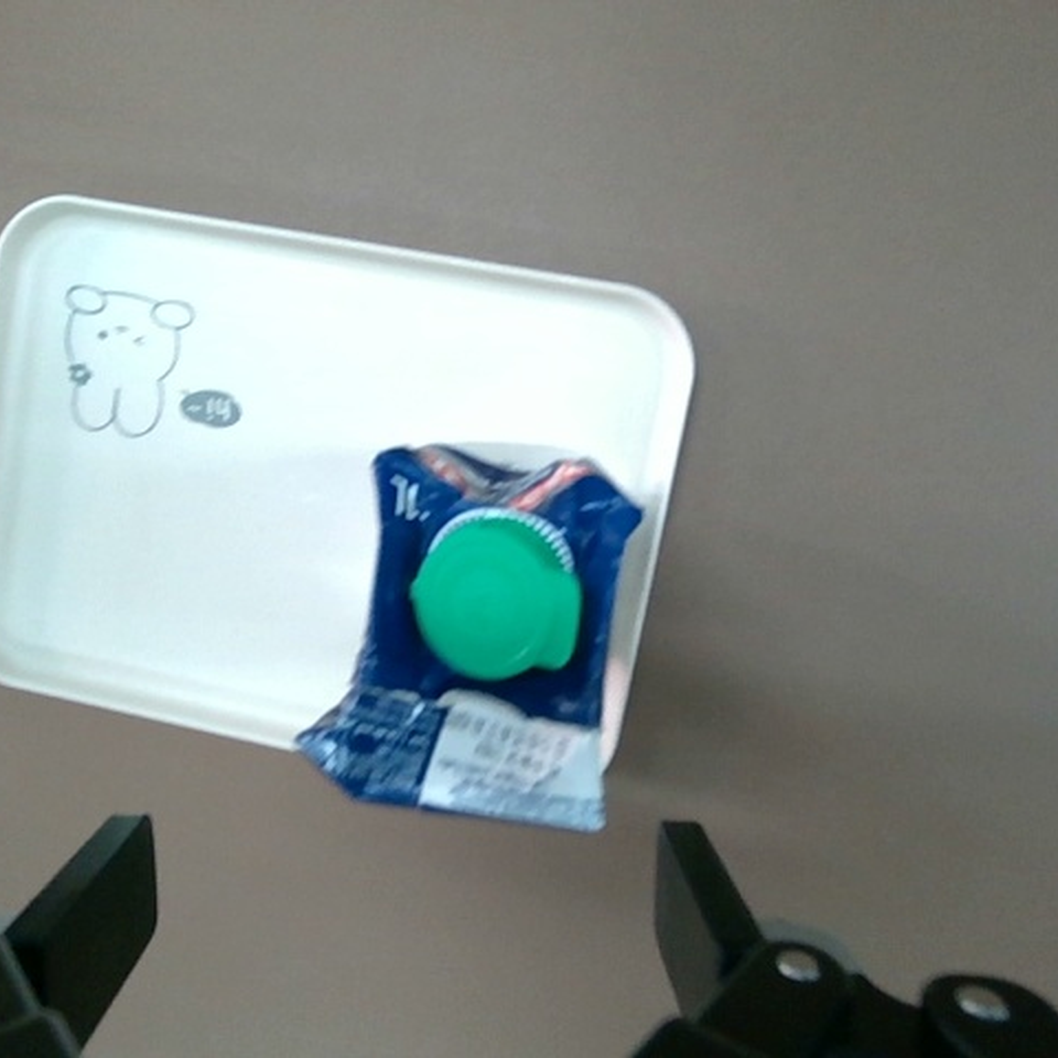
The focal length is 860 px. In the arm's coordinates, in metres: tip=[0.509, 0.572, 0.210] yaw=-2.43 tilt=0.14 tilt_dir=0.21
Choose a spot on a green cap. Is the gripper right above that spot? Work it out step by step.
Green cap: at (497, 602)
Where the gripper would land: (422, 824)
Error right in the picture: about 0.016 m
Error up in the picture: about 0.047 m
Picture right, in the arm's axes = (cos(yaw), sin(yaw)) = (cos(-2.43), sin(-2.43)) = (-0.757, -0.653)
Picture up, in the arm's axes = (-sin(yaw), cos(yaw)) = (0.653, -0.757)
Move = error right * picture right + error up * picture up = 0.016 * (-0.757, -0.653) + 0.047 * (0.653, -0.757) = (0.019, -0.046) m
Target = tip + move = (0.509, 0.572) + (0.019, -0.046) = (0.528, 0.526) m
Length of the move = sqrt(0.019^2 + (-0.046)^2) = 0.050 m
Lined up (within 0.02 m)? 0.050 >= 0.02, so no
